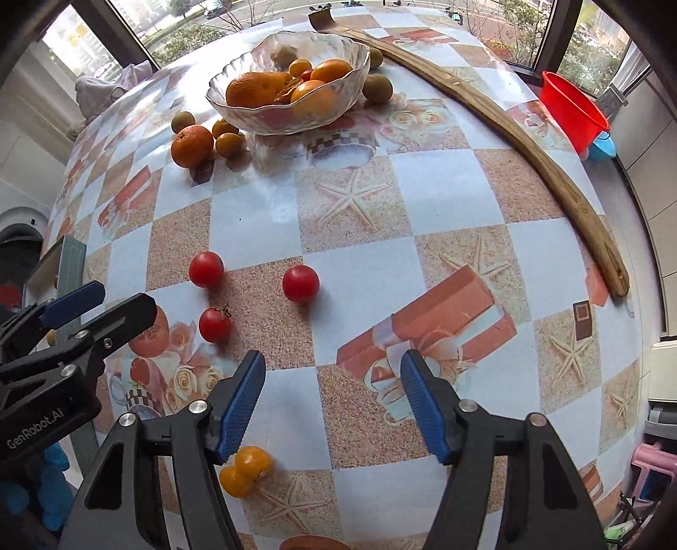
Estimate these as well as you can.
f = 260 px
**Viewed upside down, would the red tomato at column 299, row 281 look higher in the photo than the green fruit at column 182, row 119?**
yes

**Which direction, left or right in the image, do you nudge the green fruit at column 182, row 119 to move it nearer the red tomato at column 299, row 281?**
right

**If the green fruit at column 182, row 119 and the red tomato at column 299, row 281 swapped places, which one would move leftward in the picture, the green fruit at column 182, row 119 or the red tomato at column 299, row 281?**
the red tomato

